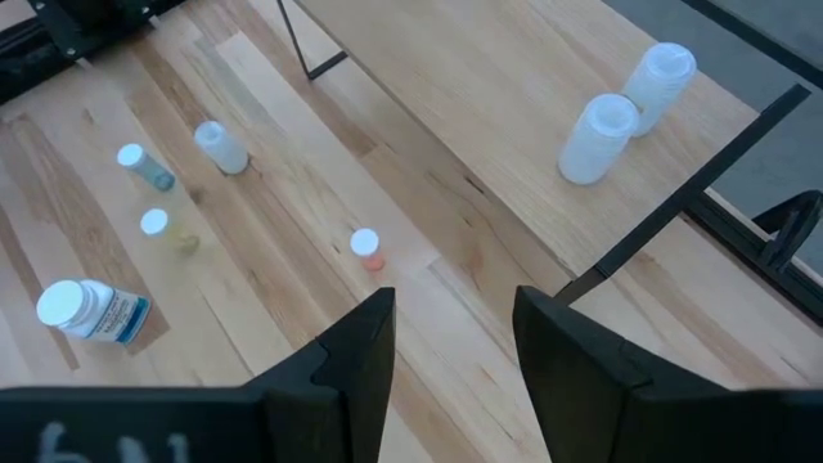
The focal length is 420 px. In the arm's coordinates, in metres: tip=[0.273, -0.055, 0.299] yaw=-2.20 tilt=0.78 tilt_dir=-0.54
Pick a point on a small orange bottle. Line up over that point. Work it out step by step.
Small orange bottle: at (364, 243)
Going straight down, the gripper lands at: (456, 388)
Offset right in the picture ≈ -0.080 m
Offset up in the picture ≈ 0.120 m
Picture right, in the arm's axes = (cos(yaw), sin(yaw)) = (cos(-2.20), sin(-2.20)) = (-0.589, -0.808)
Picture up, in the arm's axes = (-sin(yaw), cos(yaw)) = (0.808, -0.589)
Move = offset right × picture right + offset up × picture up = -0.080 × (-0.589, -0.808) + 0.120 × (0.808, -0.589) = (0.144, -0.006) m
Target = tip + move = (0.273, -0.055) + (0.144, -0.006) = (0.417, -0.061) m
Length of the move = √(0.144² + (-0.006)²) = 0.144 m
Lined up before the move (within 0.02 m)? 0.144 ≥ 0.02, so no
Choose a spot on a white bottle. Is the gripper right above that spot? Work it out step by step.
White bottle: at (98, 313)
Going straight down, the gripper lands at: (456, 388)
Offset right in the picture ≈ -0.316 m
Offset up in the picture ≈ 0.057 m
Picture right, in the arm's axes = (cos(yaw), sin(yaw)) = (cos(-2.20), sin(-2.20)) = (-0.589, -0.808)
Picture up, in the arm's axes = (-sin(yaw), cos(yaw)) = (0.808, -0.589)
Move = offset right × picture right + offset up × picture up = -0.316 × (-0.589, -0.808) + 0.057 × (0.808, -0.589) = (0.232, 0.222) m
Target = tip + move = (0.273, -0.055) + (0.232, 0.222) = (0.505, 0.167) m
Length of the move = √(0.232² + 0.222²) = 0.321 m
Lined up (within 0.02 m)? 0.321 ≥ 0.02, so no
